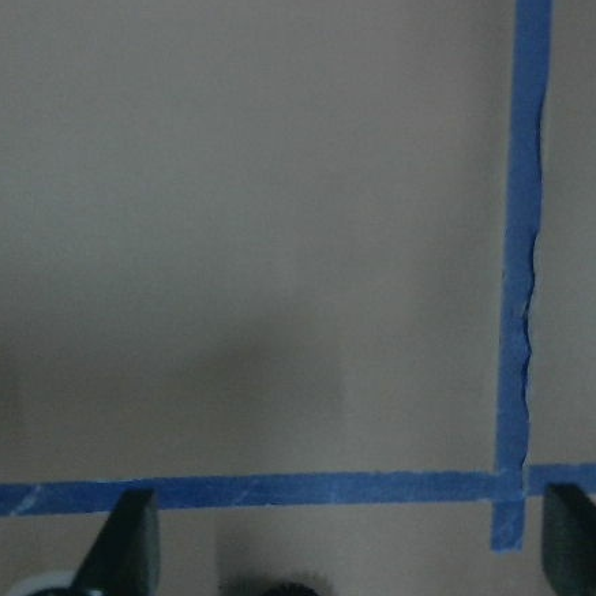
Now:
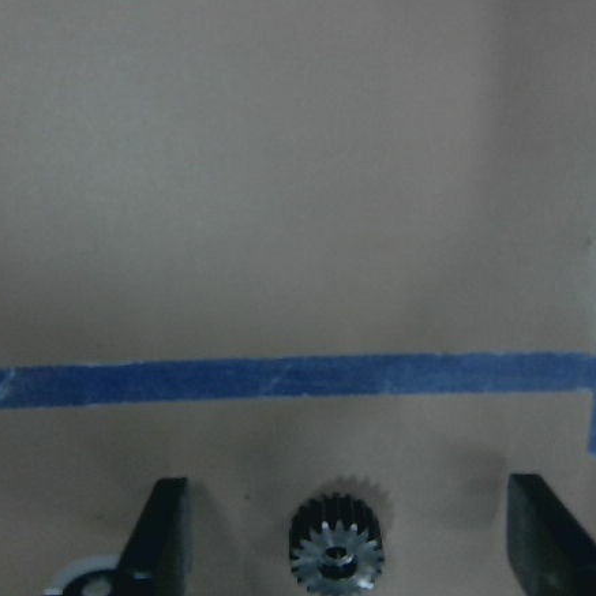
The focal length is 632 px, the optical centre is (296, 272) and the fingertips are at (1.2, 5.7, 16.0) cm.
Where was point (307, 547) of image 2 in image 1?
out of view
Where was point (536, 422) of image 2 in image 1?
[449, 526]
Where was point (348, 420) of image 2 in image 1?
[302, 525]
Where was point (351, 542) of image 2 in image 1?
out of view
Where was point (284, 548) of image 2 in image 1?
out of view
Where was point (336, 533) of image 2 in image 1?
out of view
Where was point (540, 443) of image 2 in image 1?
[453, 543]
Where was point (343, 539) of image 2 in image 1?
out of view
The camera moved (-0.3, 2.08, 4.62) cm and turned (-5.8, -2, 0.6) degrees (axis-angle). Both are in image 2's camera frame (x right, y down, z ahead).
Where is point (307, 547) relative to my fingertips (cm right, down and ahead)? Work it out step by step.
Same point in image 1: out of view, so can't triangulate
Depth by eye ≈ 14.8 cm
Right of the camera = (x - centre x) × depth / focal length = (307 - 296) × 14.8 / 632 = 0.3 cm
Down from the camera = (y - centre y) × depth / focal length = (547 - 272) × 14.8 / 632 = 6.4 cm
From the fingertips = (right, down, depth) - fingertips = (0.3, 6.4, 14.8) - (1.2, 5.7, 16.0) = (-0.9, 0.7, -1.2) cm
Between the fingers? yes
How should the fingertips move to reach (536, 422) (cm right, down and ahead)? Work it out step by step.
Same point in image 1: (449, 526)
Lens distortion: small
With the camera's turn undone = (449, 526) rotated by (5.8, 2, -0.6) degrees = (469, 455)
Parallax in x = 469 - 536 = -67 px
Pixels from centre = 469 - 296 = 173 px
Depth = (focal length × move right - pixels from centre × move ahead) / parallax = (632 × (-0.3) - 173 × 4.62) / (-67) = (-189.6 - 799.26) / (-67) = -988.86 / (-67) = 14.8 cm
Right of the camera = (x - centre x) × depth / focal length = (536 - 296) × 14.8 / 632 = 5.6 cm
Down from the camera = (y - centre y) × depth / focal length = (422 - 272) × 14.8 / 632 = 3.5 cm
From the fingertips = (right, down, depth) - fingertips = (5.6, 3.5, 14.8) - (1.2, 5.7, 16.0) = (4.4, -2.2, -1.2) cm
Between the fingers? no
